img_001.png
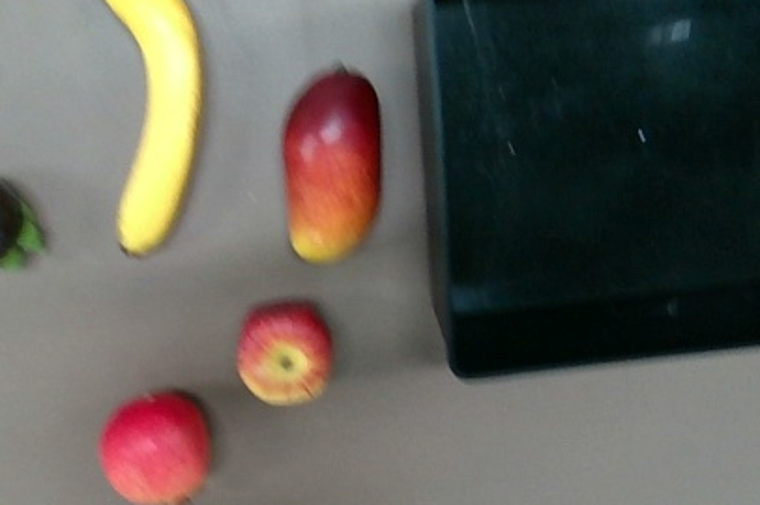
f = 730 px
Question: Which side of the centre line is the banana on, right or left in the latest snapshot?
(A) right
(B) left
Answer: B

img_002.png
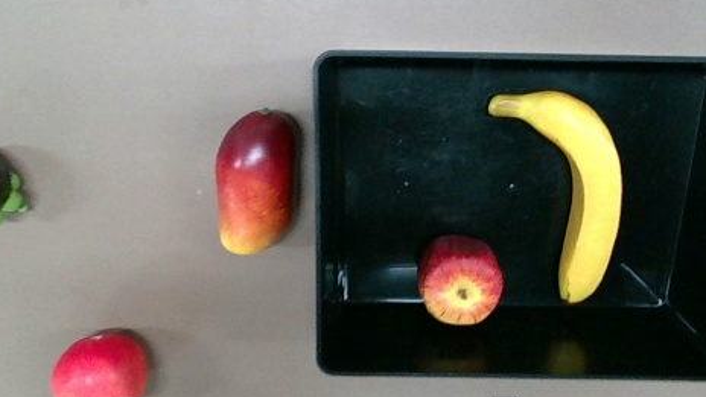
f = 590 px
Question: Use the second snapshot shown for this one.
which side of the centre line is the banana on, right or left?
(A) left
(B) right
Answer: B

